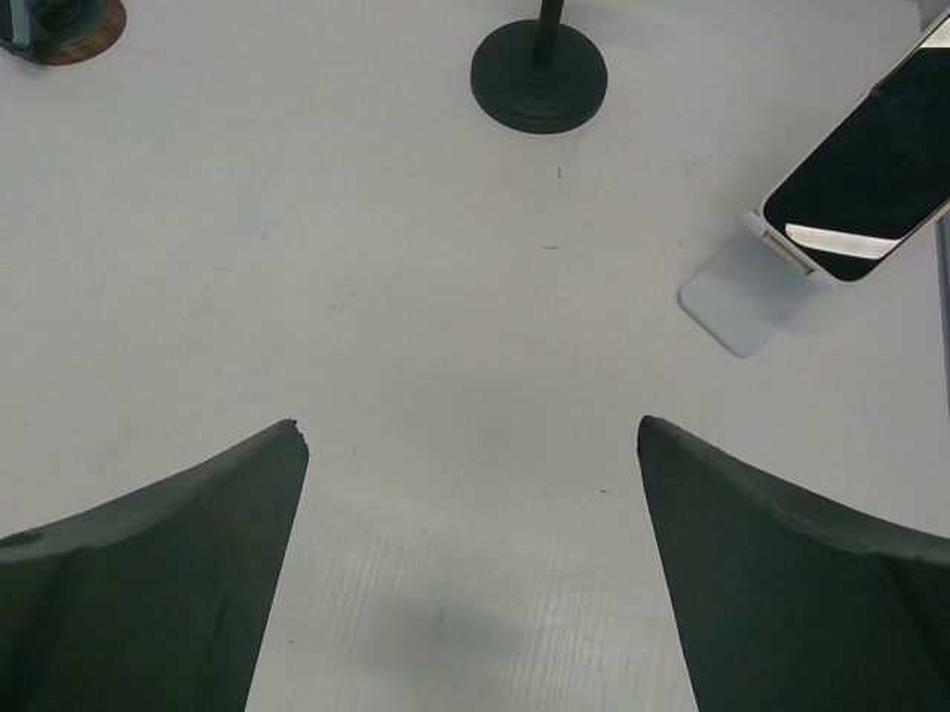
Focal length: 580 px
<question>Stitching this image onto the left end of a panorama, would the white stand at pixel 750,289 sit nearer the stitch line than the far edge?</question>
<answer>yes</answer>
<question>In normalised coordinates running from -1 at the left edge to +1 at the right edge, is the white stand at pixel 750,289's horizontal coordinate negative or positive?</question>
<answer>positive</answer>
